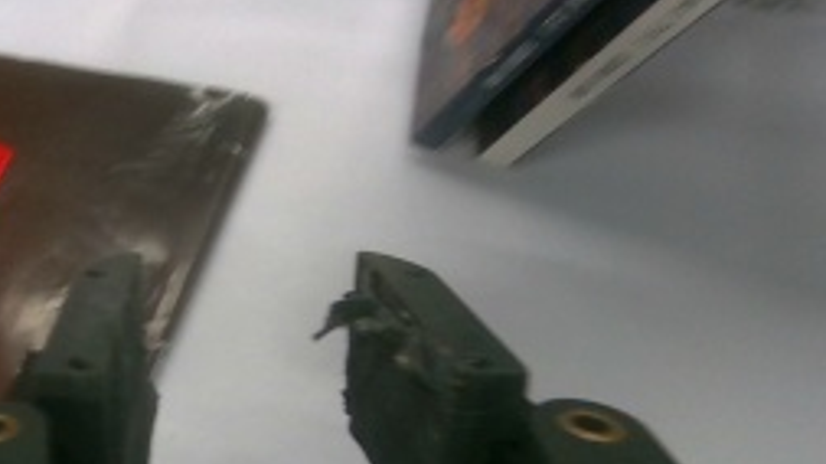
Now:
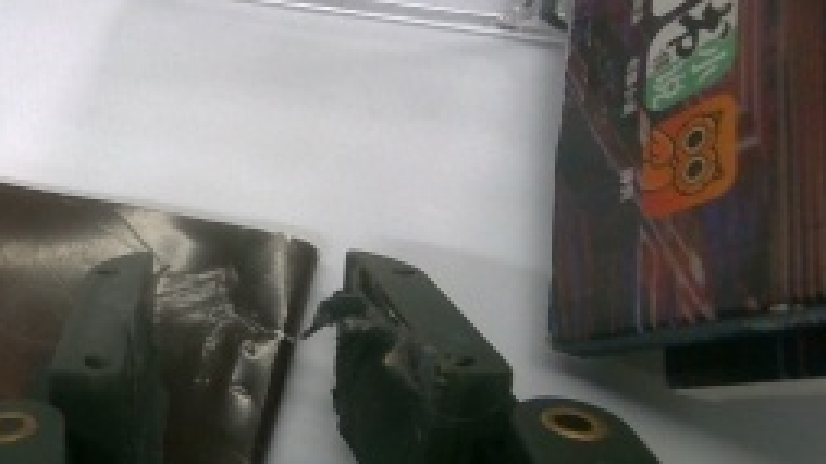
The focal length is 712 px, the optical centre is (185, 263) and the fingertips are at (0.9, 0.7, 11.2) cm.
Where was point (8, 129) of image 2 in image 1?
[76, 40]
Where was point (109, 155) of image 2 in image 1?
[142, 56]
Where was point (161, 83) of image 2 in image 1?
[178, 13]
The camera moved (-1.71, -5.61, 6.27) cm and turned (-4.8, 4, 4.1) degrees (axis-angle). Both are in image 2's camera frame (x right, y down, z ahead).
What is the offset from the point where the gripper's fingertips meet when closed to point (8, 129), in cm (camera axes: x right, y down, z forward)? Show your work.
Same point in image 1: (76, 40)
Lens distortion: small
Corrected for the turn = (76, 40) rotated by (4.8, -4, -4.1) degrees = (2, -20)
Shift in y = -20 - 129 = -149 px
Pixels from centre = -20 - 263 = -283 px
Depth = (focal length · move down - pixels from centre · move ahead) / shift = (712 · (-5.61) - (-283) · 6.27) / (-149) = (-3994.32 - (-1774.41)) / (-149) = -2219.91 / (-149) = 14.9 cm
Right of the camera = (x - centre x) · depth / focal length = (8 - 185) · 14.9 / 712 = -3.7 cm
Down from the camera = (y - centre y) · depth / focal length = (129 - 263) · 14.9 / 712 = -2.8 cm
Offset = (right, down, depth) - fingertips = (-3.7, -2.8, 14.9) - (0.9, 0.7, 11.2) = (-4.6, -3.5, 3.7) cm
If I closed now, would that point be between the fingertips? no
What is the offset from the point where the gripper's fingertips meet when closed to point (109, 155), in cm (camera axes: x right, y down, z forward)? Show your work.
Same point in image 1: (142, 56)
Lens distortion: small
Corrected for the turn = (142, 56) rotated by (4.8, -4, -4.1) degrees = (72, -7)
Shift in y = -7 - 155 = -162 px
Pixels from centre = -7 - 263 = -270 px
Depth = (focal length · move down - pixels from centre · move ahead) / shift = (712 · (-5.61) - (-270) · 6.27) / (-162) = (-3994.32 - (-1692.9)) / (-162) = -2301.42 / (-162) = 14.2 cm
Right of the camera = (x - centre x) · depth / focal length = (109 - 185) · 14.2 / 712 = -1.5 cm
Down from the camera = (y - centre y) · depth / focal length = (155 - 263) · 14.2 / 712 = -2.2 cm
Offset = (right, down, depth) - fingertips = (-1.5, -2.2, 14.2) - (0.9, 0.7, 11.2) = (-2.4, -2.9, 3.0) cm
If I closed now, would that point be between the fingertips? no
